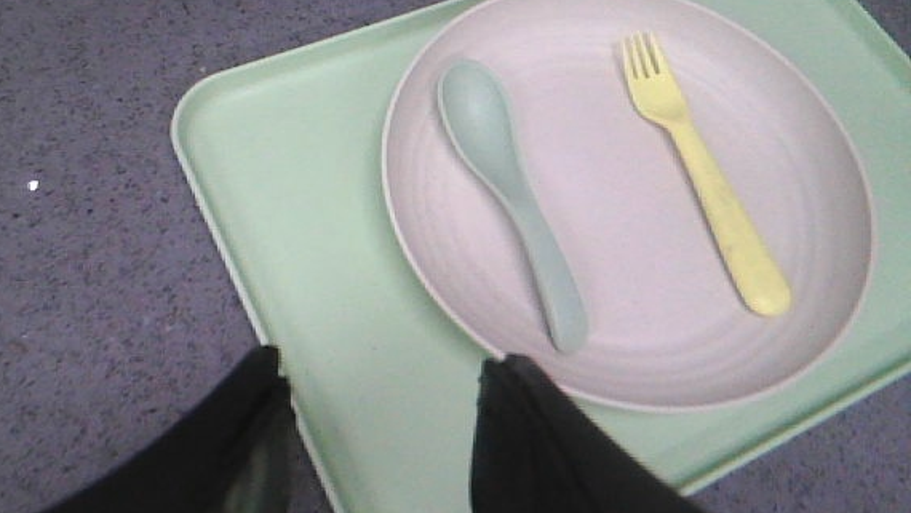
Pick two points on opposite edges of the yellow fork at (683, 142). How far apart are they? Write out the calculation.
True size ~ 16.1 cm
Opposite edges: (628, 39), (775, 315)
Size in pixels = sqrt((775 - 628)**2 + (315 - 39)**2) = 313 px
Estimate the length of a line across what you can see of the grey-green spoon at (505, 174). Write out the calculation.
True size ~ 14.5 cm
Opposite edges: (450, 64), (585, 334)
Size in pixels = sqrt((585 - 450)**2 + (334 - 64)**2) = 302 px
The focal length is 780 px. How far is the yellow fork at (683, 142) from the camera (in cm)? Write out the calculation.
Depth = focal length * true size / size in pixels = 780 * 16.1 / 313 = 40.1 cm
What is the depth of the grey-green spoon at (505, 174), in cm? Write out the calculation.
Depth = focal length * true size / size in pixels = 780 * 14.5 / 302 = 37.5 cm
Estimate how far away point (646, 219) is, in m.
0.375
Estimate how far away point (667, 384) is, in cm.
33.3
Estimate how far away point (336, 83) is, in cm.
39.4
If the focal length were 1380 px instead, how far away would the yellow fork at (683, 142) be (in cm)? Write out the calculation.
Depth = focal length * true size / size in pixels = 1380 * 16.1 / 313 = 71.0 cm
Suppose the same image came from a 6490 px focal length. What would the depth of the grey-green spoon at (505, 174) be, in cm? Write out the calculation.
Depth = focal length * true size / size in pixels = 6490 * 14.5 / 302 = 311.6 cm
